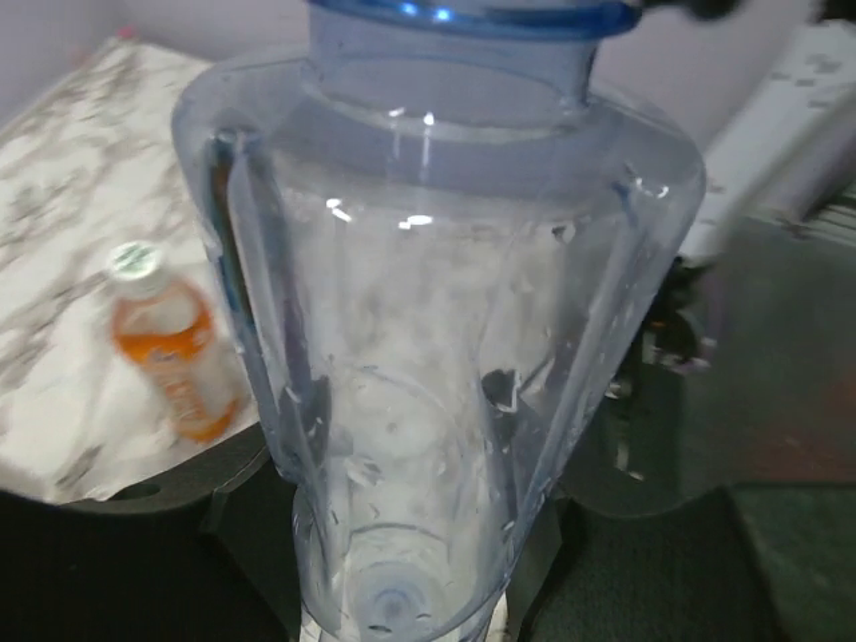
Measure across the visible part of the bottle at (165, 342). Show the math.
True size ≈ 5.8 cm
Opposite edges: (135, 364), (209, 311)
Size in pixels = sqrt((209 - 135)^2 + (364 - 311)^2) = 91 px
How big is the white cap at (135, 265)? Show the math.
True size ≈ 3.4 cm
Opposite edges: (128, 242), (146, 298)
Size in pixels = sqrt((146 - 128)^2 + (298 - 242)^2) = 59 px
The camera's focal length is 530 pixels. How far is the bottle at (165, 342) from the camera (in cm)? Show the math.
Distance from the camera = focal length * true size / size in pixels = 530 * 5.8 / 91 = 33.8 cm
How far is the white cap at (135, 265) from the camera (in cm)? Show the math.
Distance from the camera = focal length * true size / size in pixels = 530 * 3.4 / 59 = 30.5 cm
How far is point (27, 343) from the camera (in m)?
0.496
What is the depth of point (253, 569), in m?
0.081
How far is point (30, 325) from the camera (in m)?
0.507
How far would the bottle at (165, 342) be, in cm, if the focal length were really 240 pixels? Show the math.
Distance from the camera = focal length * true size / size in pixels = 240 * 5.8 / 91 = 15.3 cm
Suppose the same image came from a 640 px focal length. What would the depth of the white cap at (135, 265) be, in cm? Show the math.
Distance from the camera = focal length * true size / size in pixels = 640 * 3.4 / 59 = 36.9 cm
